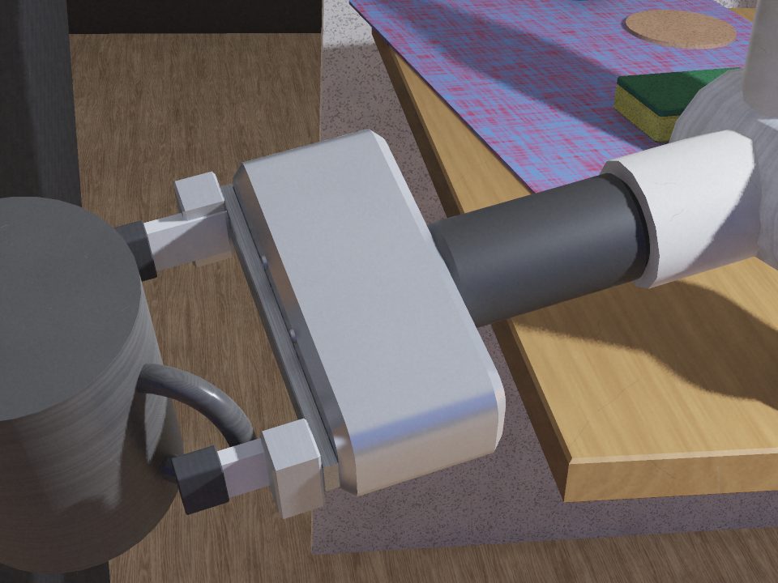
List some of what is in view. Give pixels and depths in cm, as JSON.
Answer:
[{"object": "mug", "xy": [84, 393], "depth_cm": 40.6}]

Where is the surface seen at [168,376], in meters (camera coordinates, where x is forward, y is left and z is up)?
(0.429, 0.071, -0.028)

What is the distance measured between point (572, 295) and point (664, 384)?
0.230 m

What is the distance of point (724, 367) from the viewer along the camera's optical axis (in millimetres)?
724

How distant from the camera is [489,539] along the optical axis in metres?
2.032

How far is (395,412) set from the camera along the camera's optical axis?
43.5 cm

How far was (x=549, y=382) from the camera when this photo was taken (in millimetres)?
702

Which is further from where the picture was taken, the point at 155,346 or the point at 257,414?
the point at 257,414

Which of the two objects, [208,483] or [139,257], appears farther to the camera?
[139,257]

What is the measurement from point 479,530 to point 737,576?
39.0cm

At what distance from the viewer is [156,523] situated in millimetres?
492

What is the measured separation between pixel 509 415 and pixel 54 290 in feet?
5.031

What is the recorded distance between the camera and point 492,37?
3.883 ft

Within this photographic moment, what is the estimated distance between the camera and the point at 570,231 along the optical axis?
1.581ft

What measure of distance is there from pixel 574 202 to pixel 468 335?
0.237 feet

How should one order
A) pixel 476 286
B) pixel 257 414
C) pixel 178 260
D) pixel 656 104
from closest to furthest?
pixel 476 286, pixel 178 260, pixel 656 104, pixel 257 414

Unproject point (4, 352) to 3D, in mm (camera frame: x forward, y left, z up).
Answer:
(411, 118, -19)

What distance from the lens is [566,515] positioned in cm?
203.1
